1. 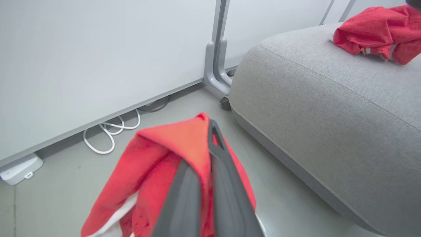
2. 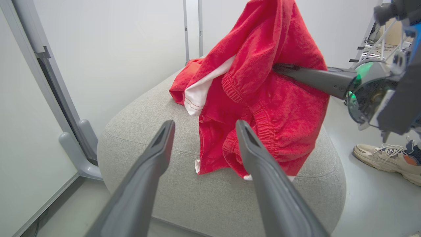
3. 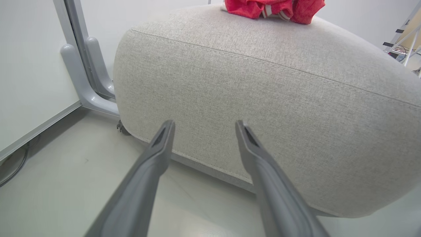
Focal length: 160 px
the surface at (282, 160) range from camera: 24.3 cm
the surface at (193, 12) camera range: 29.9 cm
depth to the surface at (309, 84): 19.6 cm
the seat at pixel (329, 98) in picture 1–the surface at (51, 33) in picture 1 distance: 59.2 cm
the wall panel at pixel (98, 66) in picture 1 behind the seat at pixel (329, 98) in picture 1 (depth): 10.5 cm
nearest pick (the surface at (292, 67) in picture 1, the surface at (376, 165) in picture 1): the surface at (376, 165) in picture 1
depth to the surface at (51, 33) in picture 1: 32.3 cm
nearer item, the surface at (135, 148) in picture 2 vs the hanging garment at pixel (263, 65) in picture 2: the hanging garment at pixel (263, 65) in picture 2
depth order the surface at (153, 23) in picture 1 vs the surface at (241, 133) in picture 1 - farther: the surface at (241, 133) in picture 1
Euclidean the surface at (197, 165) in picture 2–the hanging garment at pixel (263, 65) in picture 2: 19.5 cm
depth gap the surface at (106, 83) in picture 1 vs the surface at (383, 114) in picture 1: 19.8 cm
